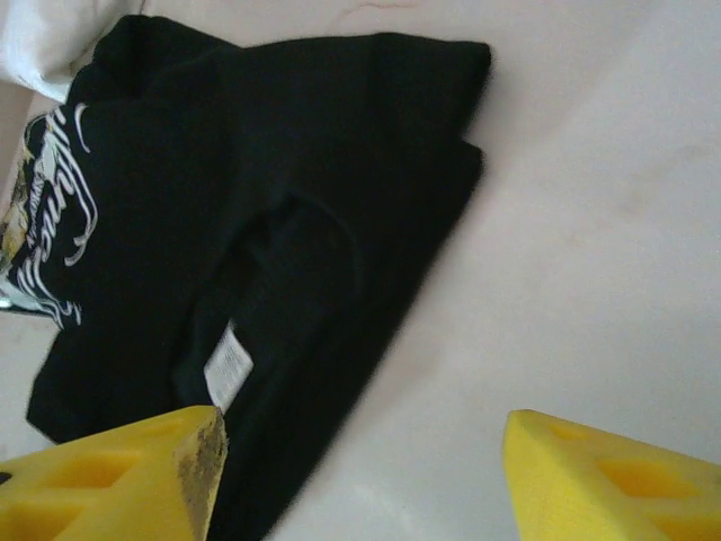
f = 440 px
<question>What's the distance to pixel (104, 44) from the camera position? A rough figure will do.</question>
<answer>27 cm</answer>
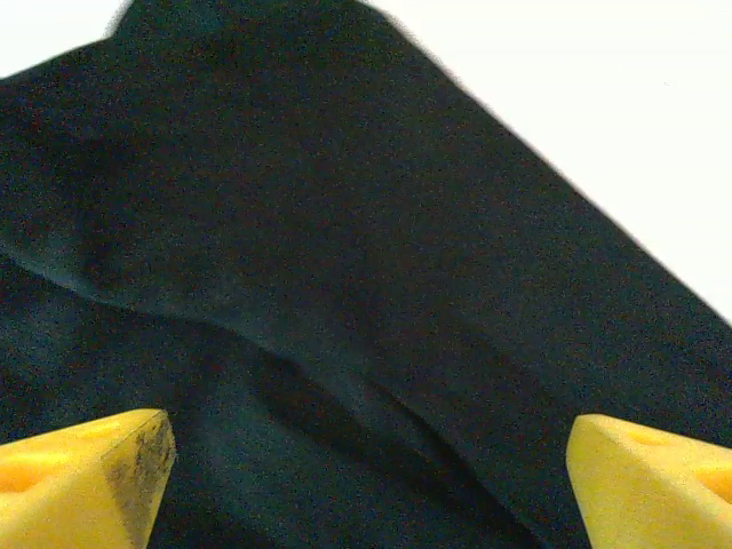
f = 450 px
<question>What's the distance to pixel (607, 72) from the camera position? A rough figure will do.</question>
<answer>23 cm</answer>
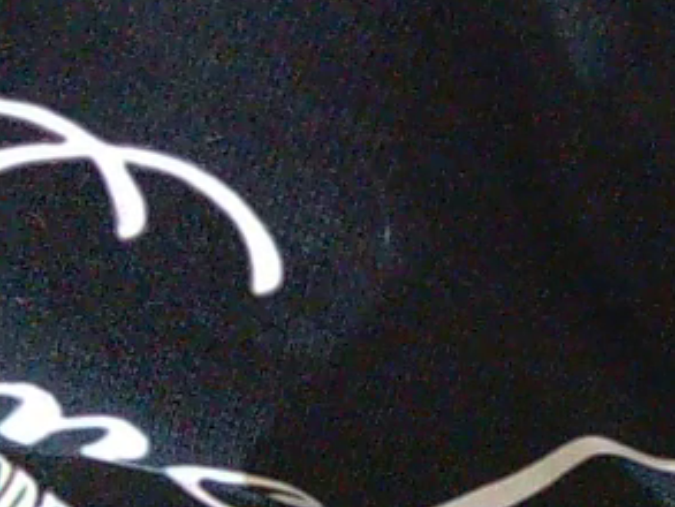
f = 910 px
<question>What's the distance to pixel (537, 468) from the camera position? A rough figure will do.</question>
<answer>8 cm</answer>
